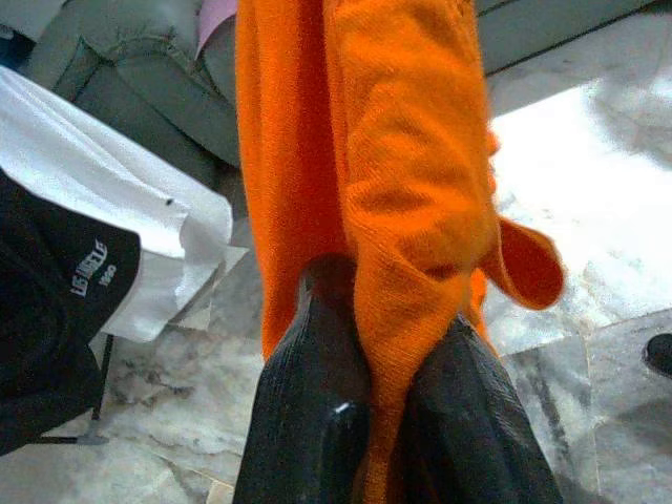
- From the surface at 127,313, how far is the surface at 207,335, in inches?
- 7.3 inches
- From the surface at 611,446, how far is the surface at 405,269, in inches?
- 29.4 inches
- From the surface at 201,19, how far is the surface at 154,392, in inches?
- 33.3 inches
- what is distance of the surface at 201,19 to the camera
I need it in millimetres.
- 891 millimetres
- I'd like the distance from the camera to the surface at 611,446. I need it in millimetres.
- 625 millimetres
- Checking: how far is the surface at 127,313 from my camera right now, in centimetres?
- 93.3 centimetres
